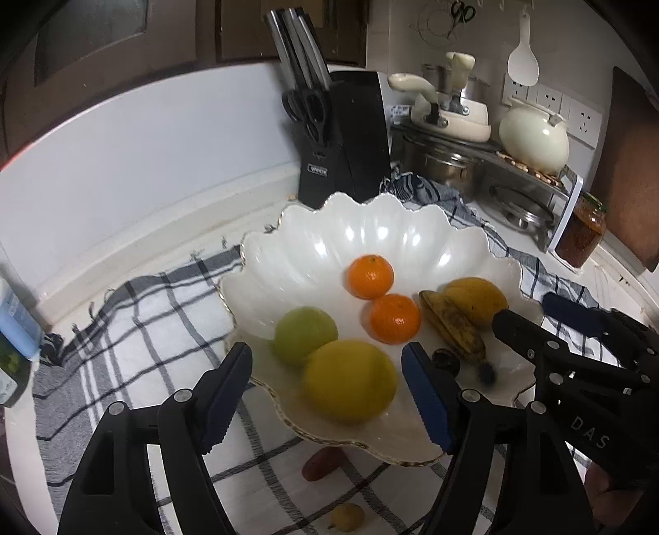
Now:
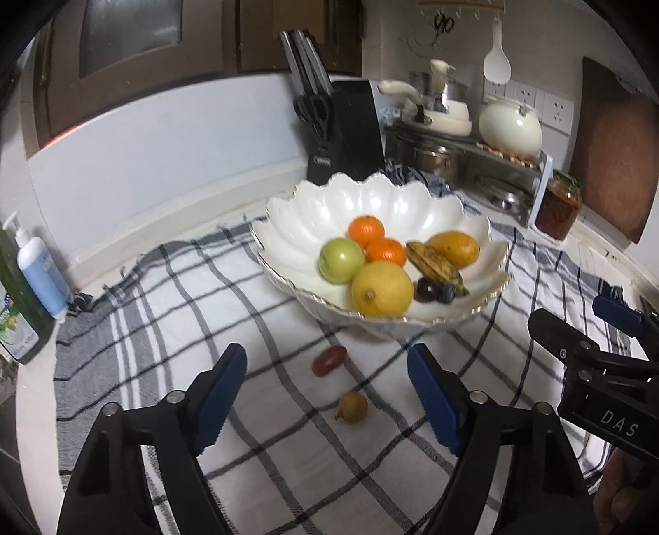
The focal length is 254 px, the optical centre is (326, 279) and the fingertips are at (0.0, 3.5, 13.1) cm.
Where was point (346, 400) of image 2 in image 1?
[340, 516]
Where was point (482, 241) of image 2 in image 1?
[511, 295]
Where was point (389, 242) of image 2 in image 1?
[400, 301]
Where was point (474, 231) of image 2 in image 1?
[501, 279]
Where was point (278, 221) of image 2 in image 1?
[259, 265]
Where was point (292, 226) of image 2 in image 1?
[278, 269]
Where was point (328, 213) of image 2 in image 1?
[324, 247]
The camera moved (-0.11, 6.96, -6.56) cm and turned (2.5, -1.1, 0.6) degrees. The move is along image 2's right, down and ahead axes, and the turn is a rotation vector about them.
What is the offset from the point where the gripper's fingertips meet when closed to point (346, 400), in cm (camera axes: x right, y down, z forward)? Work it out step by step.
In image 1: (340, 516)
Lens distortion: too large to triangulate
Depth ≈ 16.9 cm
Right of the camera ≈ 1.5 cm
Down from the camera ≈ 8.8 cm
From the fingertips = (right, down, depth) − fingertips = (1.5, 8.8, 16.9) − (0.0, 3.5, 13.1) = (1.5, 5.3, 3.8) cm
Between the fingers? no
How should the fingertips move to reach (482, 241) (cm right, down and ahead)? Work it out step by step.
In image 1: (511, 295)
Lens distortion: too large to triangulate
Depth ≈ 27.0 cm
Right of the camera ≈ 19.4 cm
Down from the camera ≈ -4.8 cm
From the fingertips = (right, down, depth) − fingertips = (19.4, -4.8, 27.0) − (0.0, 3.5, 13.1) = (19.4, -8.3, 13.9) cm
Between the fingers? no
